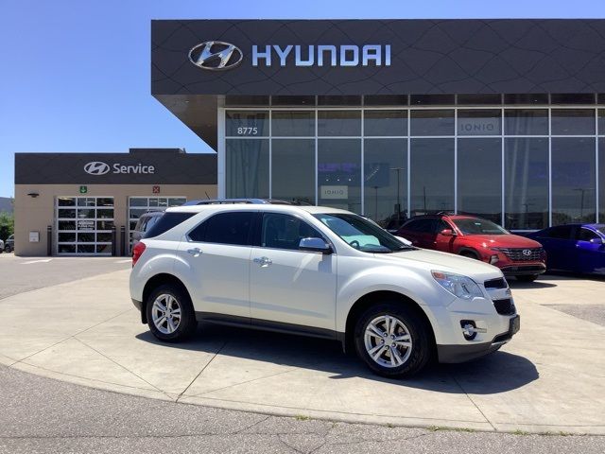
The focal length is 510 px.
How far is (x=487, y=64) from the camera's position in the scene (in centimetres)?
1480

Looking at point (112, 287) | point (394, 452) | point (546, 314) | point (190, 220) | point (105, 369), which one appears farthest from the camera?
point (112, 287)

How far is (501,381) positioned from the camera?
5242 millimetres

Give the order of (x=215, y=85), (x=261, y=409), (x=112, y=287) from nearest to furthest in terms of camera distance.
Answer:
1. (x=261, y=409)
2. (x=112, y=287)
3. (x=215, y=85)

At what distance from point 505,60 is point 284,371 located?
12.8 metres

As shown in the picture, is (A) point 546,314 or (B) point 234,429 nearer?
(B) point 234,429

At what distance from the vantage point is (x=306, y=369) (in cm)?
558

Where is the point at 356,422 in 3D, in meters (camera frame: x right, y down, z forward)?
(0.45, 1.60, 4.17)

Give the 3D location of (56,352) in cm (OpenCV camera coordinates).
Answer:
(-307, 156, 634)

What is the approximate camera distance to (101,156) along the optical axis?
85.8 ft

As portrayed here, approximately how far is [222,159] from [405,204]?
6034 millimetres

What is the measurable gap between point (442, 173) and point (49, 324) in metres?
12.5

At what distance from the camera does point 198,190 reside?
26047 mm

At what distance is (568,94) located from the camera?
49.6ft

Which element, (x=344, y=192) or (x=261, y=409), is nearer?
(x=261, y=409)

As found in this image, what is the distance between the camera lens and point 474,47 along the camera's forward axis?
48.6 ft

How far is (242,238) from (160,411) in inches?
95.1

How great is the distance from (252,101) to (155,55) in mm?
3139

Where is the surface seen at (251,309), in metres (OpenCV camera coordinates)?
(-0.59, 0.97, 5.98)

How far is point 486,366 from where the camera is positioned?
227 inches

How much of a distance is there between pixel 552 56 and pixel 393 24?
4.70m

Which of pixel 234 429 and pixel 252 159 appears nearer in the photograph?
pixel 234 429

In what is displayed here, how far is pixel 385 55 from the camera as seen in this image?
14.9 m
